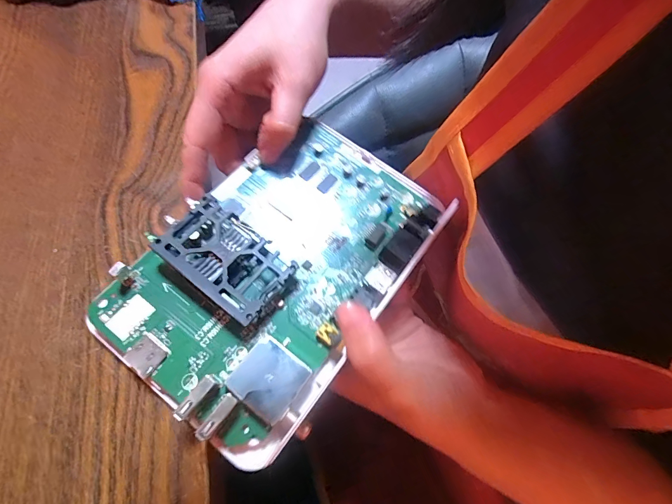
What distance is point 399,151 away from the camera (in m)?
0.525

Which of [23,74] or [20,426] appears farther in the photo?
[23,74]

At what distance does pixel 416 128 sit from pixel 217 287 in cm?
43.5

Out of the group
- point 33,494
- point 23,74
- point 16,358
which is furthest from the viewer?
point 23,74

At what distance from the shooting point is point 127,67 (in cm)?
26.6

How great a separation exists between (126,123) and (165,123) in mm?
26

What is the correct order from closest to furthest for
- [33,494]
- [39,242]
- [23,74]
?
1. [33,494]
2. [39,242]
3. [23,74]

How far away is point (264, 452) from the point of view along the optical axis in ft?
0.534

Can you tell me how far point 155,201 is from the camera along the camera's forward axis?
0.720 ft

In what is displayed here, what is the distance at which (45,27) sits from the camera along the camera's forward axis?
28.2 cm

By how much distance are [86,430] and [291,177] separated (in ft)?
0.527

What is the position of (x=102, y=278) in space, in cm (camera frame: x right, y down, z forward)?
(-12.9, 1.4, 19.5)

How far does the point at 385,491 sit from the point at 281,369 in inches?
7.48

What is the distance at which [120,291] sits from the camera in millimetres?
174

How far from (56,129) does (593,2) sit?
0.300 m

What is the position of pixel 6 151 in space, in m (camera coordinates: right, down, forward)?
(-0.210, -0.064, 0.225)

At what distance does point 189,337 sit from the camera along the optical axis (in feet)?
0.560

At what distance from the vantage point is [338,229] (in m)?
0.202

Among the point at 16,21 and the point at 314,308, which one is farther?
the point at 16,21

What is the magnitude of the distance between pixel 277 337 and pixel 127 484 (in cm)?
8.8

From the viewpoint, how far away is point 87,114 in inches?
9.59

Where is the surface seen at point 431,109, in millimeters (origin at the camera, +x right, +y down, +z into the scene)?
(137, -204, 507)

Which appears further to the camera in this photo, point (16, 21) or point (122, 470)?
point (16, 21)
